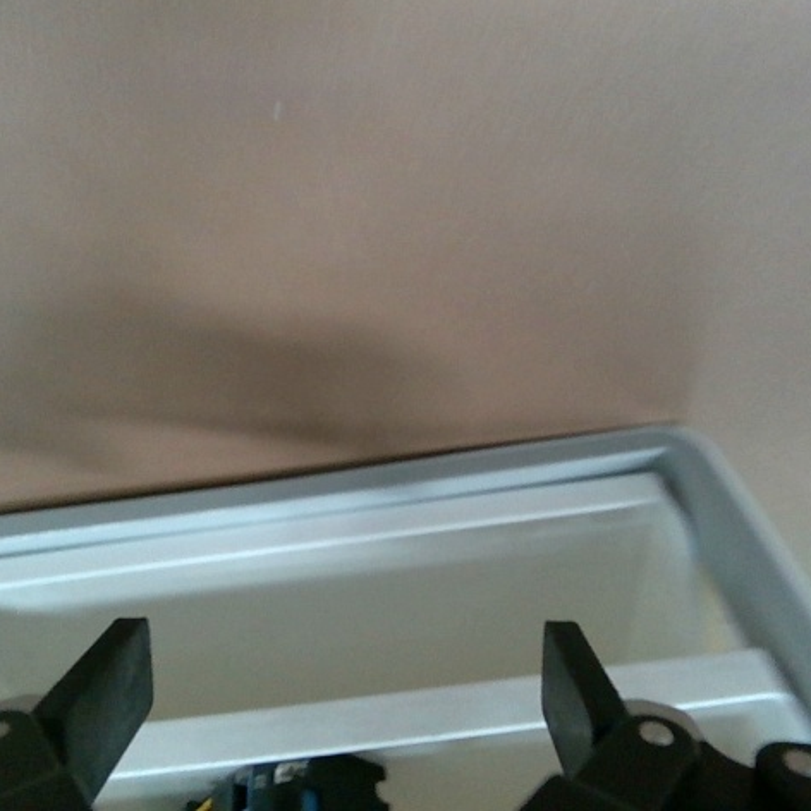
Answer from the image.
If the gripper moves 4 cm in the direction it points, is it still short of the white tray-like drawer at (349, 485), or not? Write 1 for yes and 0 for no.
1
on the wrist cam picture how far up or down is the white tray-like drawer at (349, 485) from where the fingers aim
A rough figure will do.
up: 3 cm
